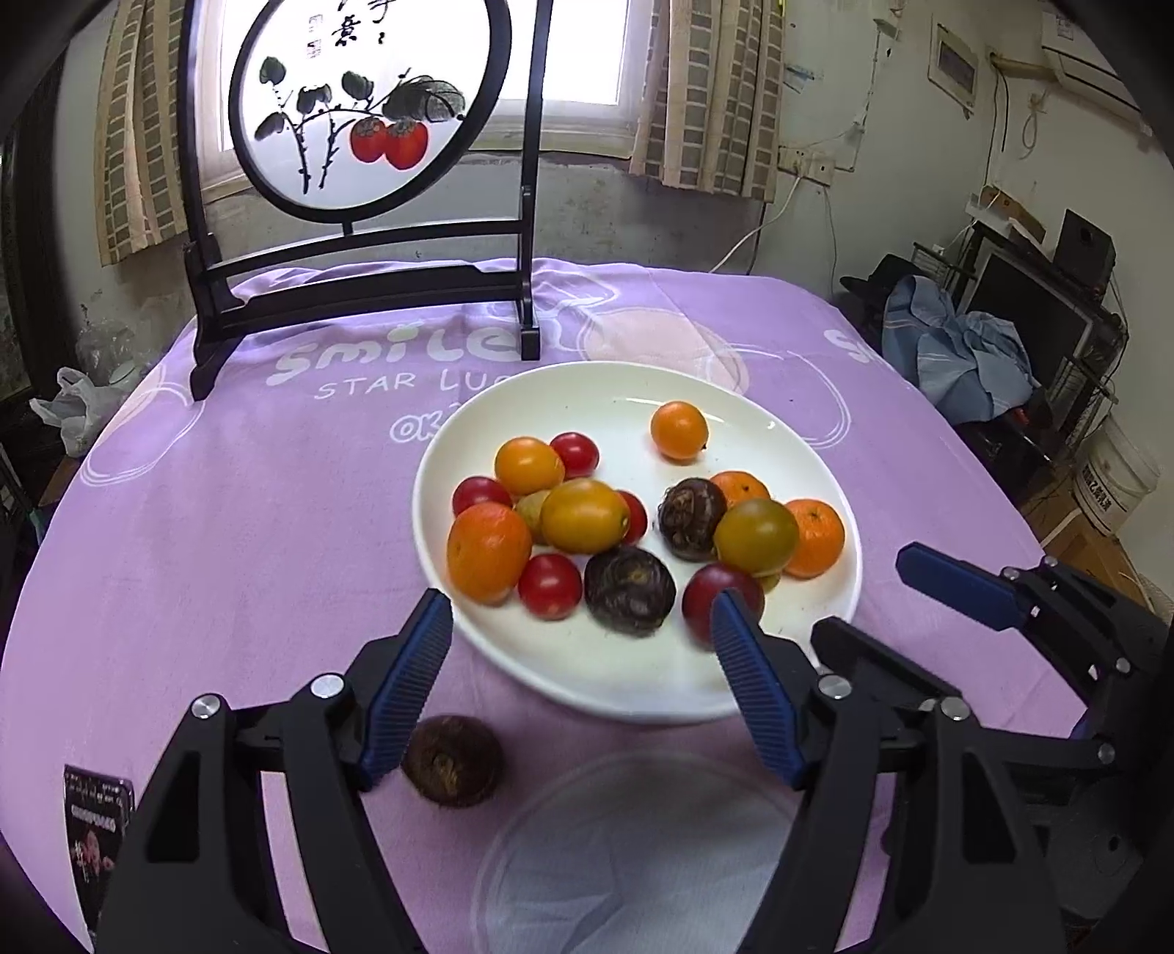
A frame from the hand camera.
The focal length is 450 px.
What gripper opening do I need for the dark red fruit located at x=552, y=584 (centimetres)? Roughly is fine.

3 cm

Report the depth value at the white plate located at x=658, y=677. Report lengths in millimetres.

191 mm

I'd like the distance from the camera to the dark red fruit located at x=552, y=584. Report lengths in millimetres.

197 mm

